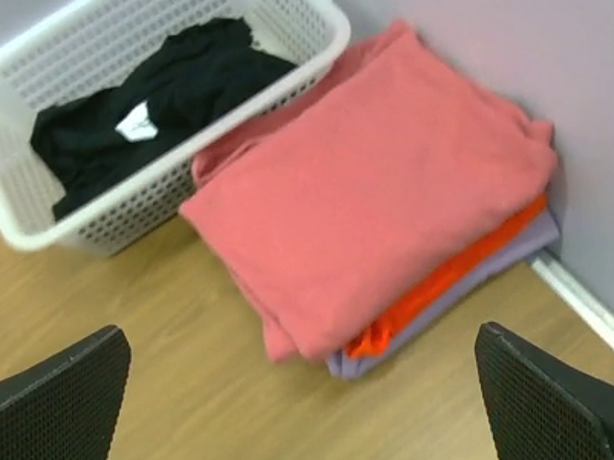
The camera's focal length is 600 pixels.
- I'm trying to figure out if the white basket at (88,40) or the lavender cloth at (527,241) is closer to the camera. Which?
A. the lavender cloth
B. the white basket
- A. the lavender cloth
- Width across the folded pink-red t-shirt at (377,184), please.
A. 2190 millimetres
B. 253 millimetres
C. 519 millimetres
D. 1066 millimetres
- B. 253 millimetres
- What's the distance between the lavender cloth at (527,241) and the folded pink-red t-shirt at (377,184)?
A. 586 millimetres
B. 133 millimetres
C. 279 millimetres
D. 1231 millimetres
- B. 133 millimetres
